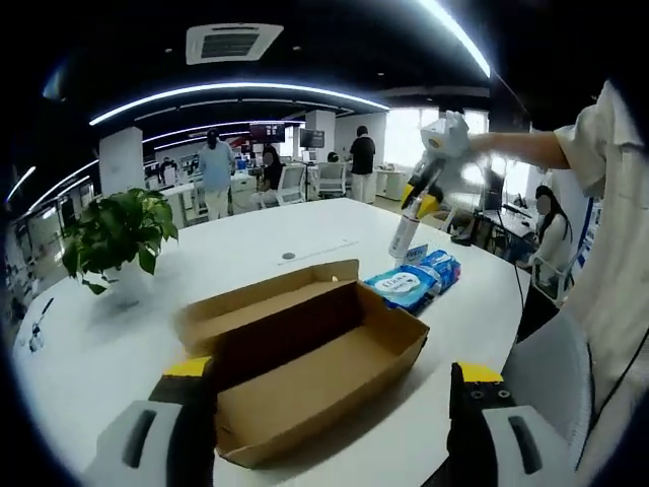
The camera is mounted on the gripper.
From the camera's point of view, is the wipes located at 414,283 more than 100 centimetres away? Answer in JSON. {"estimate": false}
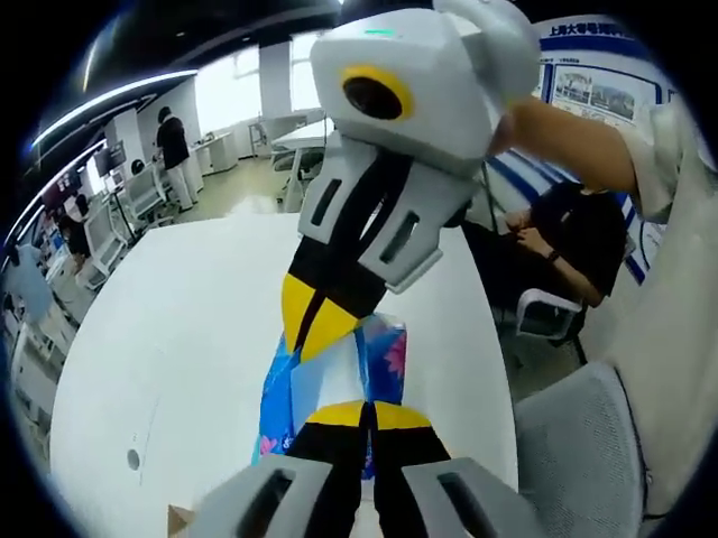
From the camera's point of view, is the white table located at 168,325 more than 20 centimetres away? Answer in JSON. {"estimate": true}
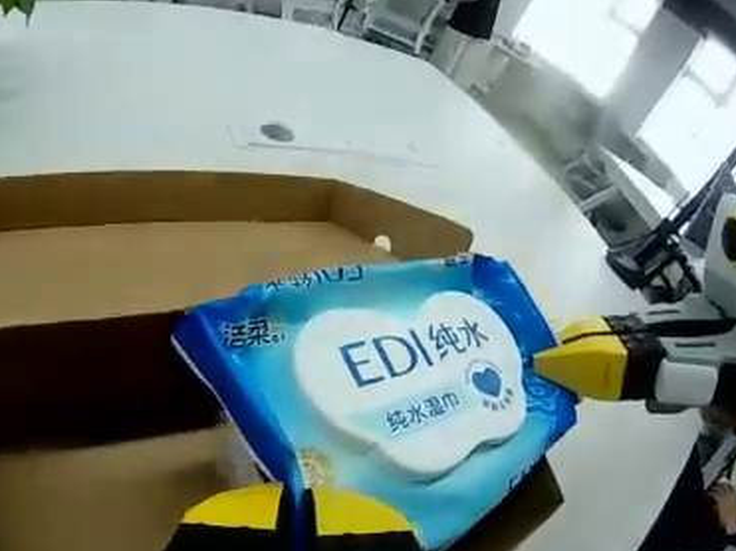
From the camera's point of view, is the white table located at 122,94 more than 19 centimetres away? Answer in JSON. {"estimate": true}
